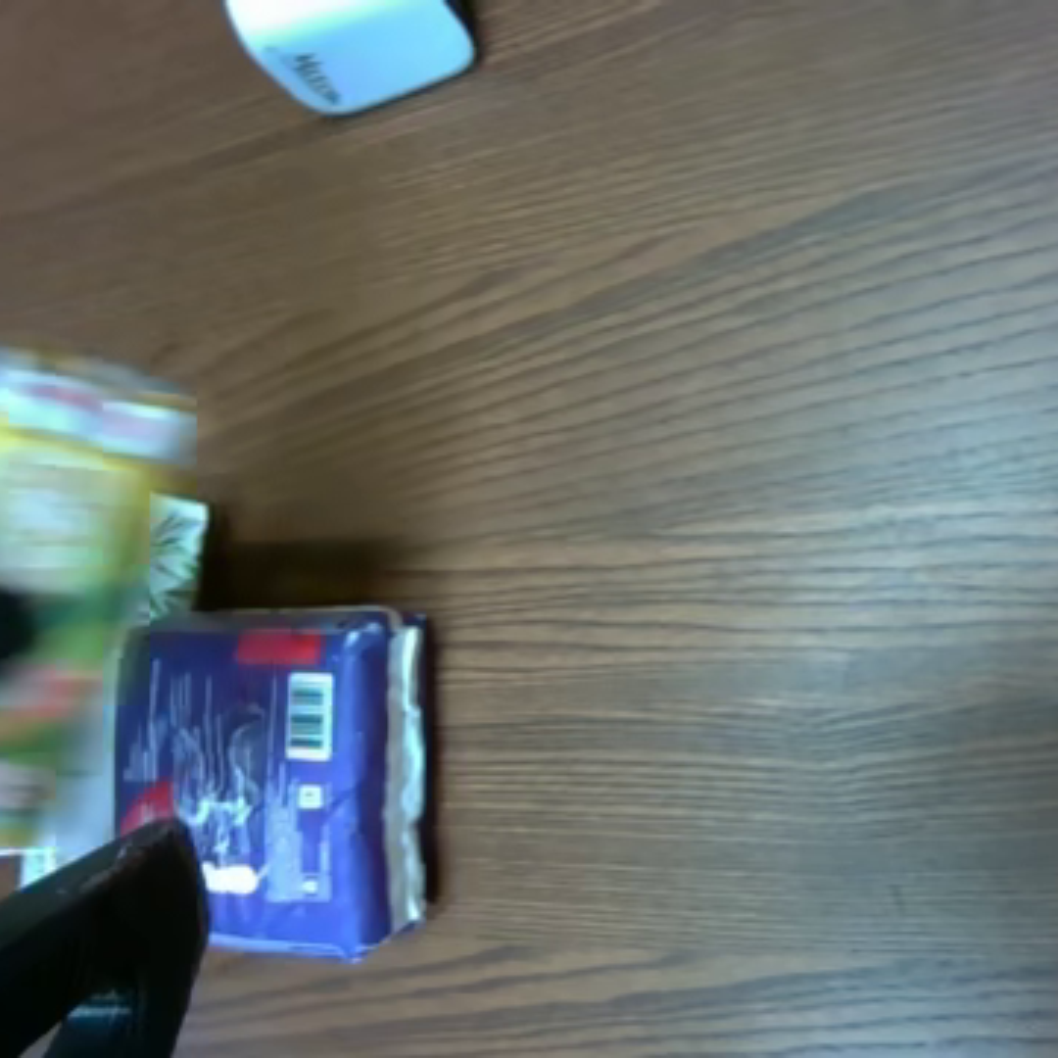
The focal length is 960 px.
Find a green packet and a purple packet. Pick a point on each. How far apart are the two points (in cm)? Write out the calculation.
Green packet: pixel (51, 436), depth ≈ 25.0 cm
Purple packet: pixel (271, 730), depth ≈ 37.2 cm
Offset across the image ≈ 10.4 cm
Depth offset = 37.2 - 25.0 = 12.2 cm
Total distance = sqrt(offset across the image^2 + depth offset^2) = sqrt(10.4^2 + 12.2^2) = 16.0 cm
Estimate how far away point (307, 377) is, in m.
0.446
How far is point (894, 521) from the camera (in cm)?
35.4
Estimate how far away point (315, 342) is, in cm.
44.5
